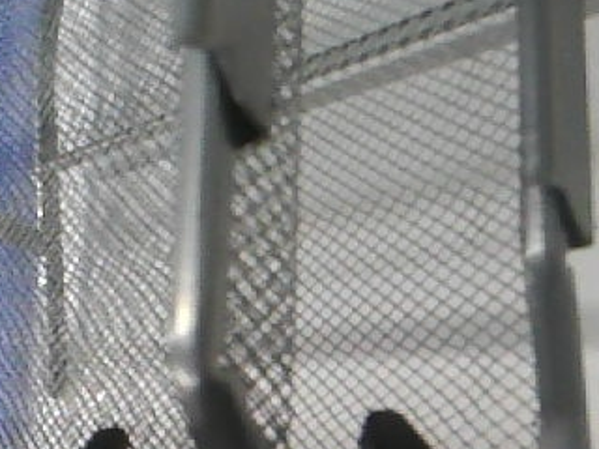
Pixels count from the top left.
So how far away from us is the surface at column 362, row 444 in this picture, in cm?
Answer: Approximately 10.6 centimeters
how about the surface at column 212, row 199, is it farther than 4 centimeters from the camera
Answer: Yes
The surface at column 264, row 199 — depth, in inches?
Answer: Approximately 3.7 inches
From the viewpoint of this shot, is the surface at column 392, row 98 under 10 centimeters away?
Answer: No
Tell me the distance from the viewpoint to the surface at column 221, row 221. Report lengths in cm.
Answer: Approximately 8.8 centimeters
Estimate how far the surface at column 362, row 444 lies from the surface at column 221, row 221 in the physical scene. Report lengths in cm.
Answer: Approximately 3.4 centimeters
